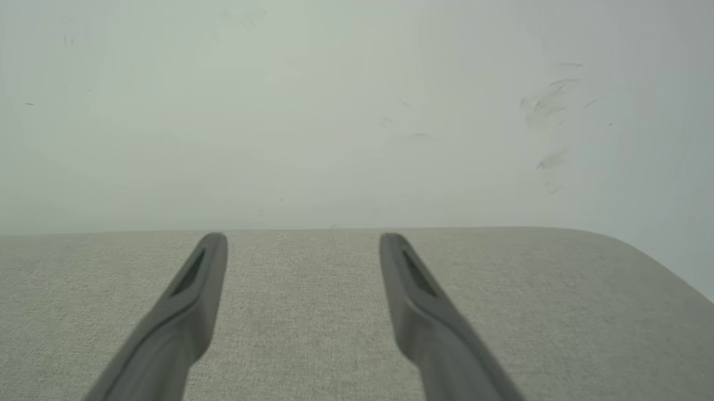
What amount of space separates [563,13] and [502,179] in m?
0.251

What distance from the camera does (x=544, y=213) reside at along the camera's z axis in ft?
2.312

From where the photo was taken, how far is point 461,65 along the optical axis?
2.003 feet

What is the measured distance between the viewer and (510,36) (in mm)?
601

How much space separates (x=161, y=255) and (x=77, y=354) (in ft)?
0.517

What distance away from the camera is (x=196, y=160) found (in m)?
0.639

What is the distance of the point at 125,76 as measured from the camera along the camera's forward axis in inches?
22.90

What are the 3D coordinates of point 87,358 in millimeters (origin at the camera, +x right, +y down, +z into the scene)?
(-204, 120, 258)

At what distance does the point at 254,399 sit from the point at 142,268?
0.223 m

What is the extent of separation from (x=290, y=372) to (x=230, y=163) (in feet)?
1.511

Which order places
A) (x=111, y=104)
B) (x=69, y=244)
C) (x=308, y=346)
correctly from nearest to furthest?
(x=308, y=346), (x=69, y=244), (x=111, y=104)

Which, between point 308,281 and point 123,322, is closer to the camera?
point 123,322

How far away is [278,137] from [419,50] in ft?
0.827

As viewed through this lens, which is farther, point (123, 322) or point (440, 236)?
point (440, 236)

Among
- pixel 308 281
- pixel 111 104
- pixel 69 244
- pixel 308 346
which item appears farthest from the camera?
pixel 111 104

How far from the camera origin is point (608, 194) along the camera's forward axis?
2.292ft

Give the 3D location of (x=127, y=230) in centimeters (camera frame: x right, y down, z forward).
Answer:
(-43.9, 5.6, 68.1)

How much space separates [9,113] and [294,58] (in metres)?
0.512

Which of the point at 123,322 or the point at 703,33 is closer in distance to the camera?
the point at 123,322

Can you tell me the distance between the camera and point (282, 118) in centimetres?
62.2

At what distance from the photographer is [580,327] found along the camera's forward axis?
32.0cm

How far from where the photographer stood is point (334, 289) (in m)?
0.348

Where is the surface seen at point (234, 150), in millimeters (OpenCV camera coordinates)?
(-206, -85, 636)
